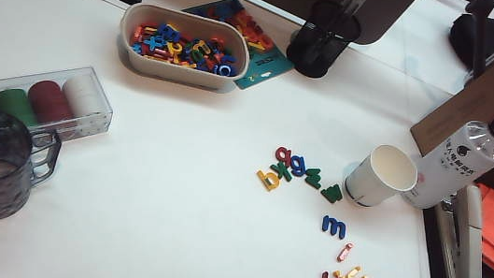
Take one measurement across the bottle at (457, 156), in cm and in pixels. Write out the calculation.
True span ≈ 6.7 cm
Edge pixels: (446, 139), (473, 181)
Apparent span = √((473 − 446)² + (181 − 139)²) = 50 px
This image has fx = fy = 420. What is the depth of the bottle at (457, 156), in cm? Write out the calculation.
Depth = focal length × true span ÷ apparent span = 420 × 6.7 ÷ 50 = 56.3 cm
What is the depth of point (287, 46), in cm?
77.5
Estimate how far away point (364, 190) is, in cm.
59.8
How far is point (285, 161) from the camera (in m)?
0.626
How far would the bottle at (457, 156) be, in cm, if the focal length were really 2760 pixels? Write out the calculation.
Depth = focal length × true span ÷ apparent span = 2760 × 6.7 ÷ 50 = 369.8 cm
